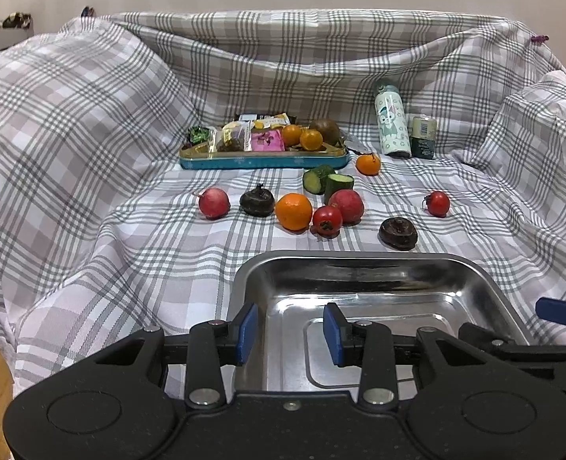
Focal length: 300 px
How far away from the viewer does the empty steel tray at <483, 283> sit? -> Estimated at 246 mm.
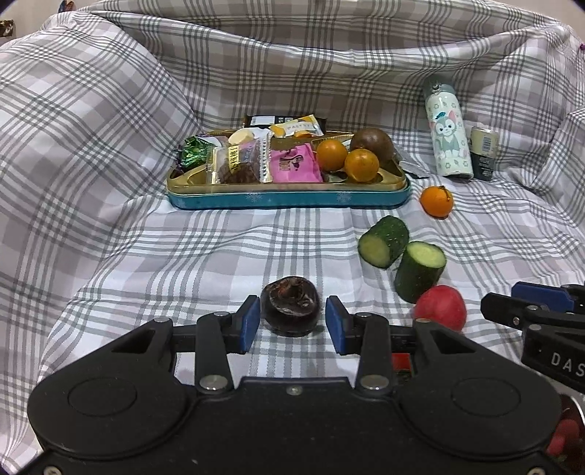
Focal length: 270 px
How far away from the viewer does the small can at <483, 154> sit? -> Estimated at 375 mm.
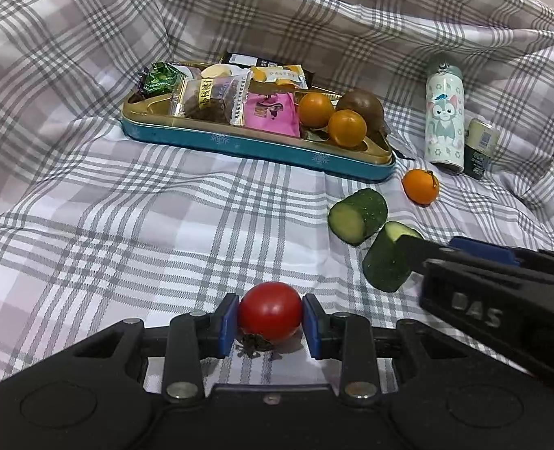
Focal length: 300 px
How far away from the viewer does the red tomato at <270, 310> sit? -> Estimated at 136 mm.
